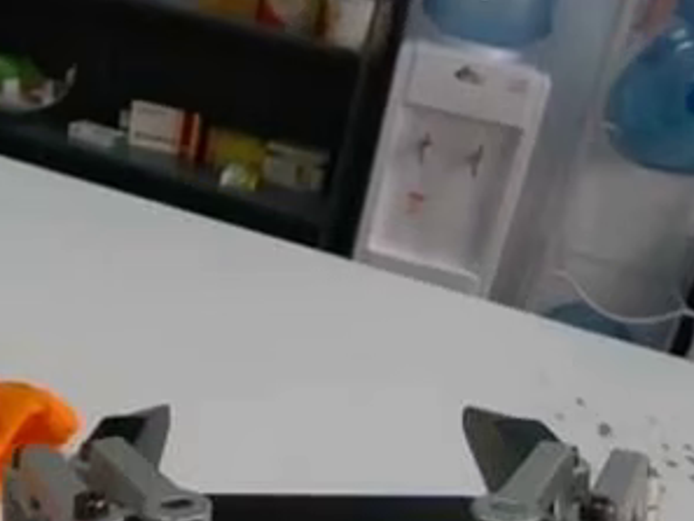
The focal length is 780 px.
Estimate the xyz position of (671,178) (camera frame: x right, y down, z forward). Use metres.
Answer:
(0.740, -0.189, 1.836)

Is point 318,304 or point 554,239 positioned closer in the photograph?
point 318,304

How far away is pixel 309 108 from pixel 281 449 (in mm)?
1557

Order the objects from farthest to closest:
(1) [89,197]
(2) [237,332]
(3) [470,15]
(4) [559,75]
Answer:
(4) [559,75], (3) [470,15], (1) [89,197], (2) [237,332]

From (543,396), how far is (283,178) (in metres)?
1.404

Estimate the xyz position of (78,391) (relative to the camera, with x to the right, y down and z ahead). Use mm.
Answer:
(-152, 74, 426)

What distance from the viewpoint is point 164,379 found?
1.492 ft

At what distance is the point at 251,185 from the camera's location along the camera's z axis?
178.2 centimetres

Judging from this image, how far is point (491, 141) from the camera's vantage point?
60.33 inches

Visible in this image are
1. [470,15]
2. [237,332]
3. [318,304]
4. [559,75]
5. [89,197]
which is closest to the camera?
[237,332]

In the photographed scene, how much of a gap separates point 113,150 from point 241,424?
1548 millimetres

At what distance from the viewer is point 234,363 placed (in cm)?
48.8

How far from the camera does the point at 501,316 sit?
64.3 cm

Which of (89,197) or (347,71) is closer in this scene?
(89,197)

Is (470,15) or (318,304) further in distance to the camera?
(470,15)

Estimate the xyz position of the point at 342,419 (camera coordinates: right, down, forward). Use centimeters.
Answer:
(-0.4, 9.4, 46.2)

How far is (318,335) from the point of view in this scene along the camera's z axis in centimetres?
54.7

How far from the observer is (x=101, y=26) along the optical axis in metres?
1.955

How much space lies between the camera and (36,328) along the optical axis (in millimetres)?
473

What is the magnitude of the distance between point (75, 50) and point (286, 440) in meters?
1.832

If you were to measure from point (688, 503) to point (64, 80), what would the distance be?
193.1cm

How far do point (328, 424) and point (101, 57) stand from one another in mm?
1775

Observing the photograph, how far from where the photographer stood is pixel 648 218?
1878 mm
